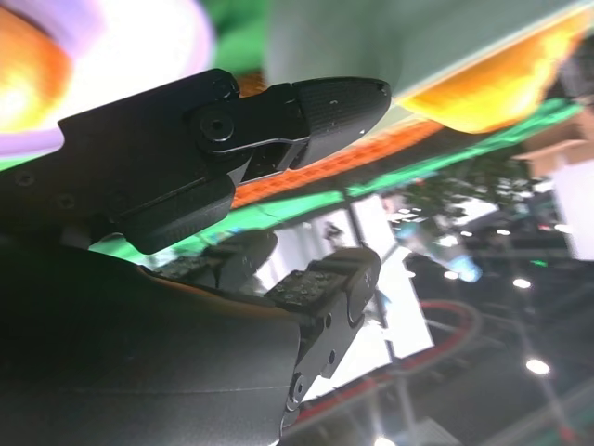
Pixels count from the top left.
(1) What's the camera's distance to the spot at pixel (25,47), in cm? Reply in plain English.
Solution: The spot at pixel (25,47) has a depth from the camera of 17.8cm.
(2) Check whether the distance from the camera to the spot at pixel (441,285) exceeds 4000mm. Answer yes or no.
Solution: Yes.
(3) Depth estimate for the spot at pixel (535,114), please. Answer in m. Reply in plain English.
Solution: The spot at pixel (535,114) sits 1.040m from the camera.
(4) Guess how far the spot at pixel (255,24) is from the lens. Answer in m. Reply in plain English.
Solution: Relative to the camera, the spot at pixel (255,24) sits at a depth of 0.236m.
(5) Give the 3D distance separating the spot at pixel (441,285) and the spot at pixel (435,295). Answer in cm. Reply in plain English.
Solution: The distance from the spot at pixel (441,285) to the spot at pixel (435,295) is 17.5cm.
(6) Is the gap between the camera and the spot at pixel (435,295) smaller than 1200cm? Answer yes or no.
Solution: Yes.
